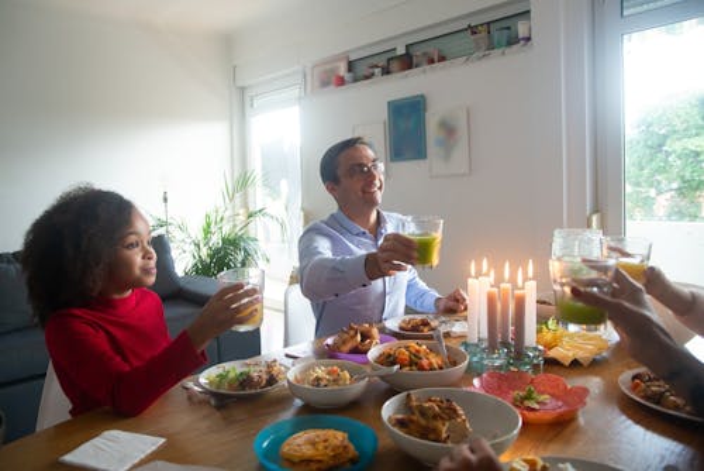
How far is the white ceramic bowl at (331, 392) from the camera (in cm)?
102.4
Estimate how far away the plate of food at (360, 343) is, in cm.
137.0
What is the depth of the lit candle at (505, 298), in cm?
131.9
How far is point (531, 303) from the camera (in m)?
1.291
